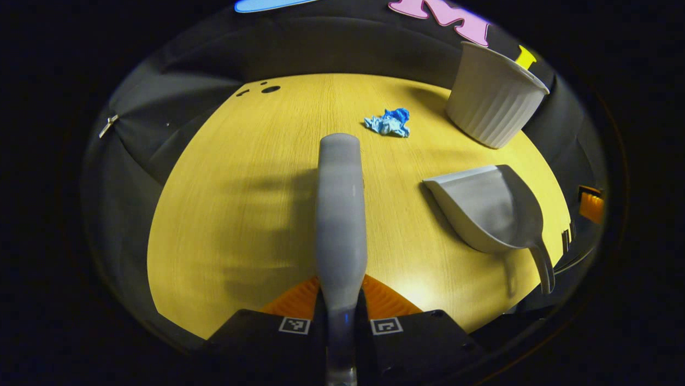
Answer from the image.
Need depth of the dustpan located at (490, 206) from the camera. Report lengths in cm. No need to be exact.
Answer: 18
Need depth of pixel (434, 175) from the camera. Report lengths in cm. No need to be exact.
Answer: 21
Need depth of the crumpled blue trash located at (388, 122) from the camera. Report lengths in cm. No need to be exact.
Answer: 24
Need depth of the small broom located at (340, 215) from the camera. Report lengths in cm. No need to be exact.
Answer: 11
